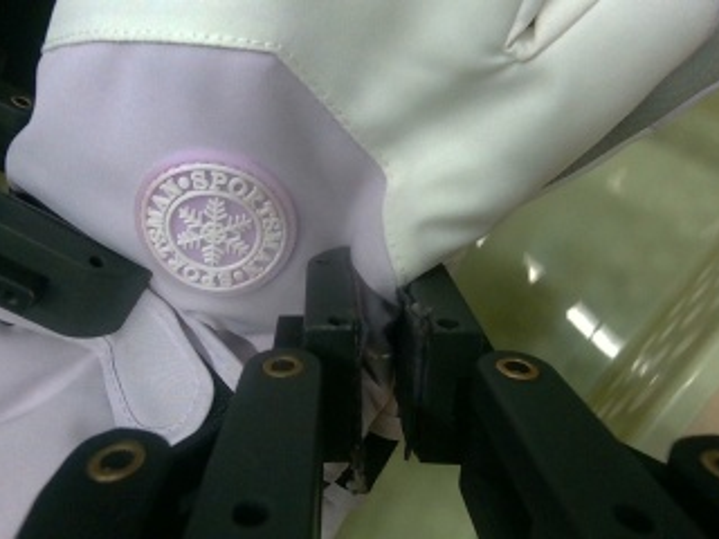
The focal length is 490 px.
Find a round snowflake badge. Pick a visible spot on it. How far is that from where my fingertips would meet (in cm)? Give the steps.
Where the fingertips would meet: pixel (361, 297), depth ≈ 11.2 cm
Round snowflake badge: pixel (214, 227), depth ≈ 9.3 cm
Ahead = object depth − fingertip depth = 9.3 − 11.2 = -1.9 cm
Right of the fingertips ≈ -2.9 cm
Down from the fingertips ≈ -1.4 cm
Straight-line distance = √(ahead² + right² + down²) = √((-1.9)² + (-2.9)² + (-1.4)²) = 3.7 cm
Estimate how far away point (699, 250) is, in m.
0.171
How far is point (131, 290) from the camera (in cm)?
9.6
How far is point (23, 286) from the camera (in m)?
0.083
